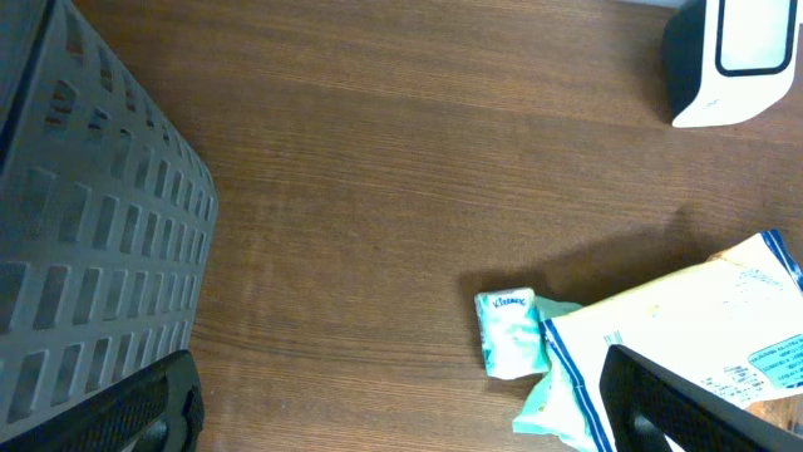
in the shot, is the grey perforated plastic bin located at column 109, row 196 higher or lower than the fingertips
higher

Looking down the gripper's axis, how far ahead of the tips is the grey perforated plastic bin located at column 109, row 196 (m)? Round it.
0.12

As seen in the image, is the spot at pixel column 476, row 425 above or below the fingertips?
below

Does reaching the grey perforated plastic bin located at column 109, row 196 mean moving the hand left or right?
left

